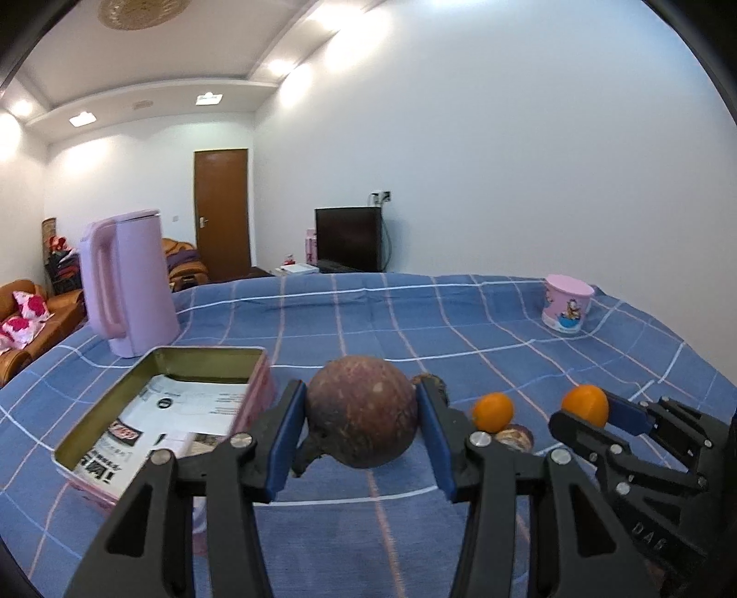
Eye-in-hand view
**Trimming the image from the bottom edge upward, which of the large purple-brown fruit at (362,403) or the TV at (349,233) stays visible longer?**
the TV

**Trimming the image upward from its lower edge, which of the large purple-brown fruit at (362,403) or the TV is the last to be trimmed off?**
the TV

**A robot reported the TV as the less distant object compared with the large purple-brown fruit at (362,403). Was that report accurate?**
no

